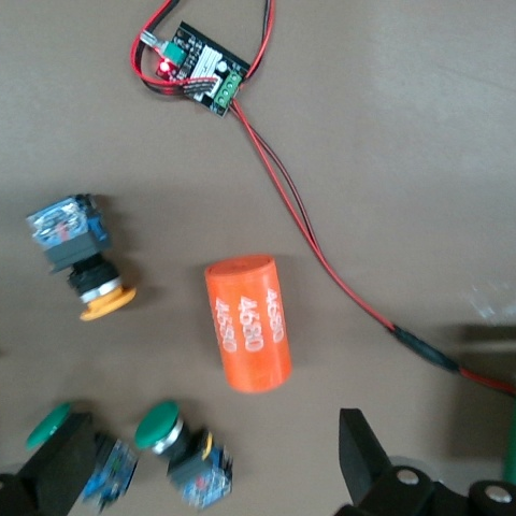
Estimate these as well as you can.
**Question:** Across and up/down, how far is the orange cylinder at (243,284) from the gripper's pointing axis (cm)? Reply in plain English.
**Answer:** To line the gripper up with the orange cylinder at (243,284) in its own frame, it should move 0.9cm to the right and 4.1cm up.

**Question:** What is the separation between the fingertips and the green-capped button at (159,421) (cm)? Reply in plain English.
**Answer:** Straight-line range from the fingertips to the green-capped button at (159,421): 15.9cm.

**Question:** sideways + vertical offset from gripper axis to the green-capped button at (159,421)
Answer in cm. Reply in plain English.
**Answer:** To line the gripper up with the green-capped button at (159,421) in its own frame, it should move 5.3cm to the left and 6.6cm down.

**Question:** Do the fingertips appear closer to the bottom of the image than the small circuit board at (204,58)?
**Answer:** Yes.

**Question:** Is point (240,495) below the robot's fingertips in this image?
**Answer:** Yes.

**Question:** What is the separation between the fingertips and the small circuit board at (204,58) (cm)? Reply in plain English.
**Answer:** Straight-line range from the fingertips to the small circuit board at (204,58): 20.5cm.

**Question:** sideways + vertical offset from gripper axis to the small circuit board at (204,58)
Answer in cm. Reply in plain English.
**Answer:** In the gripper's frame, pointing the fingers straight at the small circuit board at (204,58) calls for a shift of 1.4cm to the left and 17.7cm up.

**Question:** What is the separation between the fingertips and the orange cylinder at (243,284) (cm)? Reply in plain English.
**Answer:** Straight-line range from the fingertips to the orange cylinder at (243,284): 10.2cm.

